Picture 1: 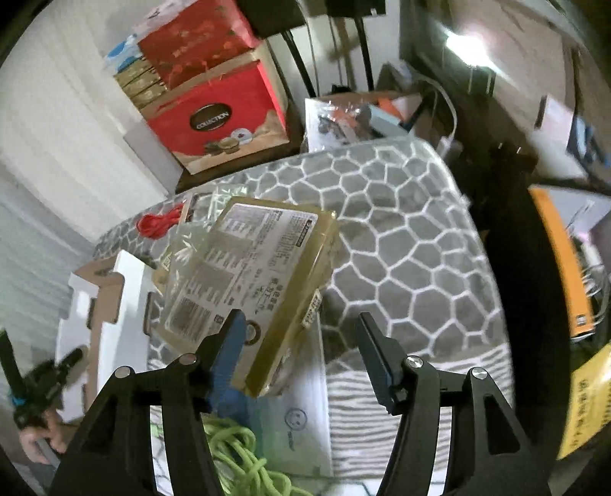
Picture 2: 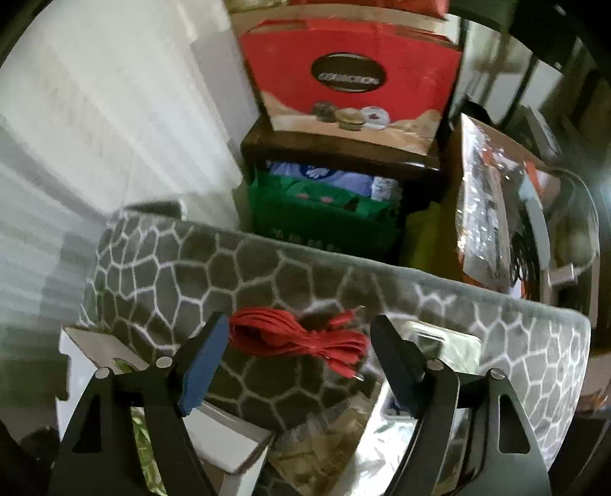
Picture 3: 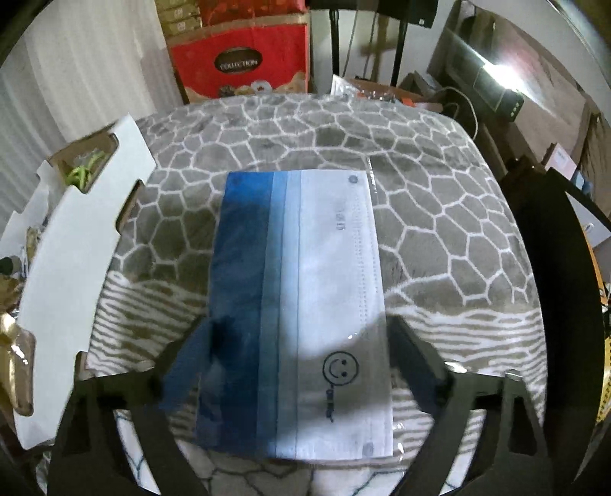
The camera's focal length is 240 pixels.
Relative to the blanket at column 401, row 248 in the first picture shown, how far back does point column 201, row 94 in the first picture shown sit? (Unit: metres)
Point column 201, row 94 in the first picture shown is farther by 0.232 meters.
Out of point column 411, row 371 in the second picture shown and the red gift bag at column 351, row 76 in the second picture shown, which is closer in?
Point column 411, row 371 in the second picture shown is nearer.
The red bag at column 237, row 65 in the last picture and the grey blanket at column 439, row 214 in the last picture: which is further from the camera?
Probably the red bag.
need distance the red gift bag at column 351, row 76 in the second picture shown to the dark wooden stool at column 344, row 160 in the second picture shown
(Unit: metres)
About 0.179 meters apart.
